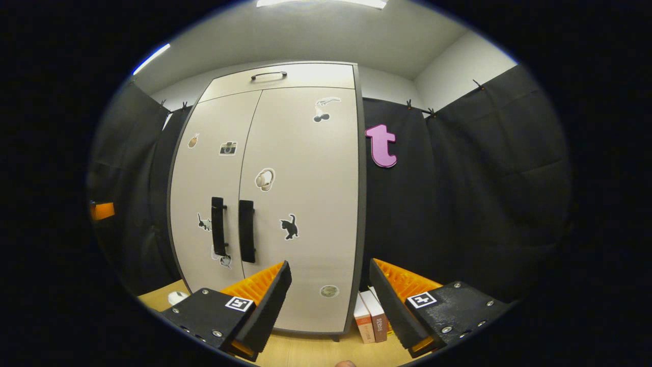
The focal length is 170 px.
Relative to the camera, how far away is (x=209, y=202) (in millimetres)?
348

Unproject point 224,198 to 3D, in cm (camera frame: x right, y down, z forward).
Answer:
(-25.9, 3.0, 35.1)

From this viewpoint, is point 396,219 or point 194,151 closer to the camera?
point 194,151

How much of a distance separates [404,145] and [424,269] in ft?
2.942

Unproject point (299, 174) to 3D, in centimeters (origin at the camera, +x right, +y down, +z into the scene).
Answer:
(-6.0, -3.2, 34.9)

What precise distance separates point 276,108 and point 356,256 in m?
0.468

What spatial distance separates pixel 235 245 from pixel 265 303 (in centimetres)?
34.6

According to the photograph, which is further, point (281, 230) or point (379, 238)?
point (379, 238)

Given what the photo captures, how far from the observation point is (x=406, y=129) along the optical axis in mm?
968

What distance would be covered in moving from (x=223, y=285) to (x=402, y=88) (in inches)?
101.95

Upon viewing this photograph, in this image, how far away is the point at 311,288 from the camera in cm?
31.6

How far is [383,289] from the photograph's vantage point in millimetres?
97

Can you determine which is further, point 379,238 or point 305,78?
point 379,238

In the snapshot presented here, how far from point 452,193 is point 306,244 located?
88.5cm

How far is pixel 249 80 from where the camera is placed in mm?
400

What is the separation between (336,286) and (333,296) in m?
0.039

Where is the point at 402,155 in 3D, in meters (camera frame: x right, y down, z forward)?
(0.468, -0.227, 0.917)

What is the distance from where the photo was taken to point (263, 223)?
13.14 inches

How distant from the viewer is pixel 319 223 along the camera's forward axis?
33.7cm

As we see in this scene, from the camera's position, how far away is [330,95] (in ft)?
1.257

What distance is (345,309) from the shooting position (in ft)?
1.026
